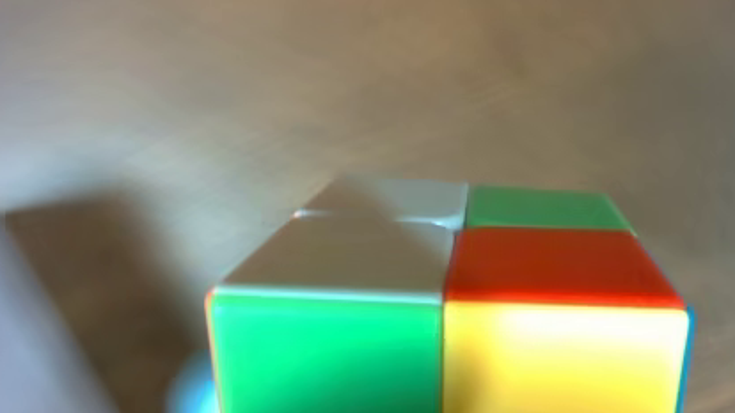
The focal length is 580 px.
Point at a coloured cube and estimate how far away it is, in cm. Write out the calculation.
Location: (569, 327)
Edges: (444, 364), (682, 372)
Size in pixels = √((682 - 444)² + (372 - 364)²) = 238 px
Actual size ≈ 2.5 cm
Depth = focal length × actual size / size in pixels = 580 × 2.5 / 238 = 6.1 cm
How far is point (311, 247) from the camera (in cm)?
7.4
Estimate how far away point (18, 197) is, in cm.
22.2
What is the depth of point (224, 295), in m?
0.06
